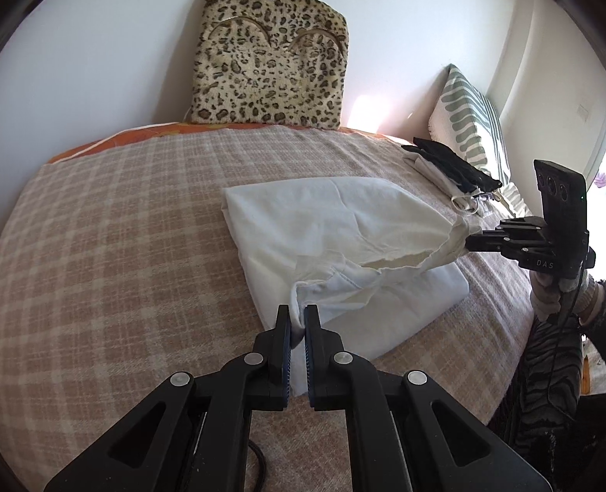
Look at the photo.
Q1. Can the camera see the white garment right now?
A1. Yep

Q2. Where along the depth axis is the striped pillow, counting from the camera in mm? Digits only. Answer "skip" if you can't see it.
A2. 673

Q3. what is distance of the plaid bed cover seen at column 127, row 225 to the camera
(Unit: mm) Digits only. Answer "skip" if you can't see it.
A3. 197

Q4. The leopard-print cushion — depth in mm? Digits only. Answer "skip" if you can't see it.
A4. 408

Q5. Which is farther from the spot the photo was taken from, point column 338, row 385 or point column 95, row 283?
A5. point column 95, row 283

